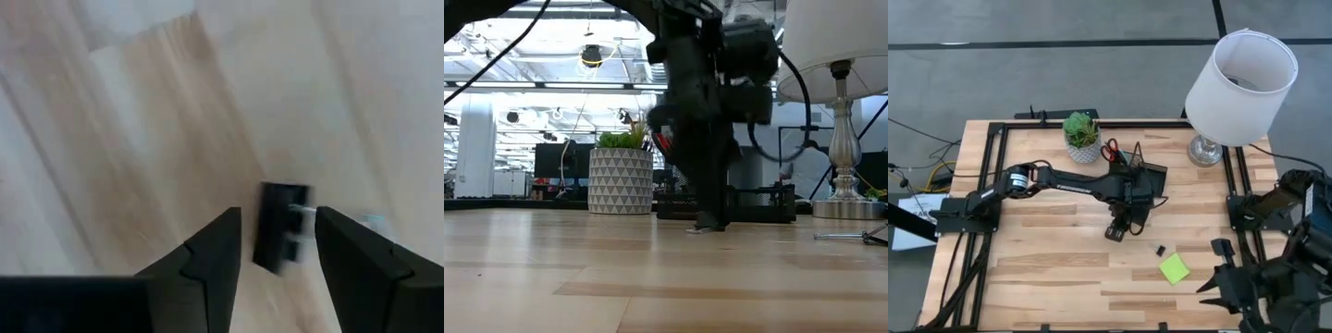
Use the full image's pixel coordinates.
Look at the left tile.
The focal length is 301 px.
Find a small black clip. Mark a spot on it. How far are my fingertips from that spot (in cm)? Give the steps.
Where the fingertips would meet: pixel (281, 221), depth ≈ 11.0 cm
Small black clip: pixel (281, 237), depth ≈ 12.0 cm
Forward = object depth - fingertip depth = 12.0 - 11.0 = 1.0 cm
Right of the fingertips ≈ 0.1 cm
Down from the fingertips ≈ 0.8 cm
Straight-line distance = sqrt(forward^2 + right^2 + down^2) = sqrt(1.0^2 + 0.1^2 + 0.8^2) = 1.3 cm
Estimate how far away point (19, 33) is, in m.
0.110
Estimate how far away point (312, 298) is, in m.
0.132
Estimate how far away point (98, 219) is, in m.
0.120
